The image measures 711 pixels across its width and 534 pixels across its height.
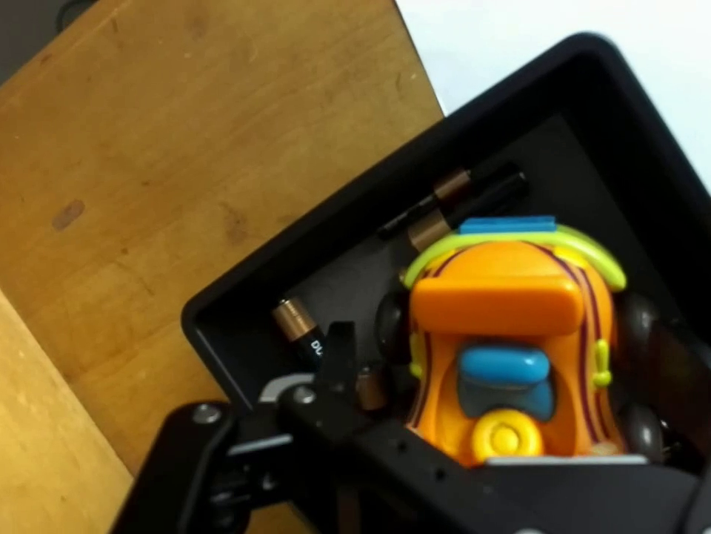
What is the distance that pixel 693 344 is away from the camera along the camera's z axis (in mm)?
131

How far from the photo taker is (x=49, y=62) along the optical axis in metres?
0.252

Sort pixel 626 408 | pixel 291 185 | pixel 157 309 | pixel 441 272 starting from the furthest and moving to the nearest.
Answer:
1. pixel 157 309
2. pixel 291 185
3. pixel 626 408
4. pixel 441 272

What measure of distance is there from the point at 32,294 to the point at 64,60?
0.368 ft

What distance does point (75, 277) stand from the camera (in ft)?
0.895

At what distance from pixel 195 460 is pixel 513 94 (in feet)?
0.421

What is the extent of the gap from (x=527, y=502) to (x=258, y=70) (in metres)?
0.197

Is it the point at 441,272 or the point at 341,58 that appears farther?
the point at 341,58

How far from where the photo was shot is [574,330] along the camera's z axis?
0.491 ft

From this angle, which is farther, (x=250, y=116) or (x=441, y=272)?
(x=250, y=116)

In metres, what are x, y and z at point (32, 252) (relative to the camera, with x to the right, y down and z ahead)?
(-0.154, -0.007, 0.275)

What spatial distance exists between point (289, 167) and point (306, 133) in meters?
0.016

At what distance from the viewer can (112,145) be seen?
0.252 meters

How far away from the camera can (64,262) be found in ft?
0.894

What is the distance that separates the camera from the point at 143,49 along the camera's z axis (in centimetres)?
23.8

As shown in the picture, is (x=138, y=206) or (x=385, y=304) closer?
(x=385, y=304)

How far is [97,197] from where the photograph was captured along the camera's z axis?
0.853ft

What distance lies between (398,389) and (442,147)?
110 millimetres

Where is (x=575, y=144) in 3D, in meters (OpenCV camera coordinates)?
(0.082, -0.045, 0.196)

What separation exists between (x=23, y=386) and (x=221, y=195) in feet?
0.433

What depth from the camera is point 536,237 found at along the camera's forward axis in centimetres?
17.1

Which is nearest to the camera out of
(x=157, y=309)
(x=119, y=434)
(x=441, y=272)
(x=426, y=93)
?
(x=441, y=272)

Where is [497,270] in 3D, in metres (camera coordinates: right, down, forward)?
(0.042, 0.001, 0.159)
